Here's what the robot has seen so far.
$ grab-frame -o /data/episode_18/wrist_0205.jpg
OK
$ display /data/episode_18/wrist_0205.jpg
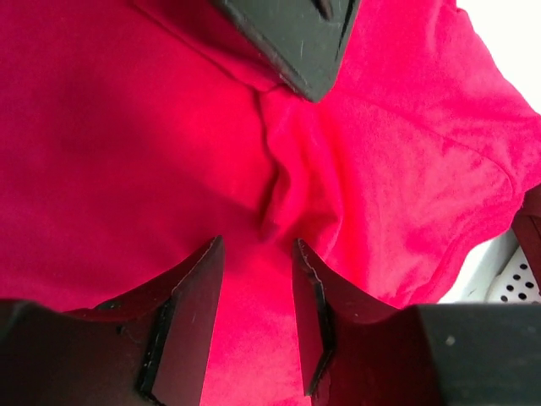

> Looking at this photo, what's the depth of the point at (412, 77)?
15.9 centimeters
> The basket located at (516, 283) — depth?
28.9 centimeters
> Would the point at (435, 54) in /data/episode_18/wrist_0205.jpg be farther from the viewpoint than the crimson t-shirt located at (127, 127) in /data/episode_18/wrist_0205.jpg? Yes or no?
yes
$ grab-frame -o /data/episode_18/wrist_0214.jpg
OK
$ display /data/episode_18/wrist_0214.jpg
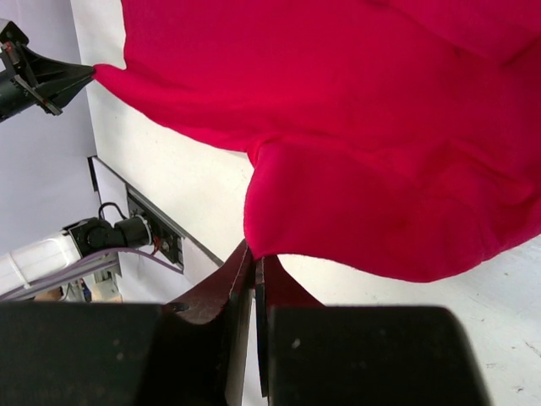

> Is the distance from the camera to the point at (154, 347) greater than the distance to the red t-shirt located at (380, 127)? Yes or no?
no
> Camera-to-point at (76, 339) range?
3.2 centimeters
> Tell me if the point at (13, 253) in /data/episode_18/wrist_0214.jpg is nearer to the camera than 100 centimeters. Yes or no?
yes
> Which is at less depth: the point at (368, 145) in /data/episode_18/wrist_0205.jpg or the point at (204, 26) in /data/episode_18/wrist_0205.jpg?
the point at (204, 26) in /data/episode_18/wrist_0205.jpg
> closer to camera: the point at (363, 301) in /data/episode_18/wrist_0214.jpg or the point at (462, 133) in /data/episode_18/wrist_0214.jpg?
the point at (462, 133) in /data/episode_18/wrist_0214.jpg
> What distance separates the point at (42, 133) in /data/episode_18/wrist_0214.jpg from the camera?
75.2 centimeters
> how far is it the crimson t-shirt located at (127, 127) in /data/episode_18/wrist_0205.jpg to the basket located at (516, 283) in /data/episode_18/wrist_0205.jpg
33.3 centimeters
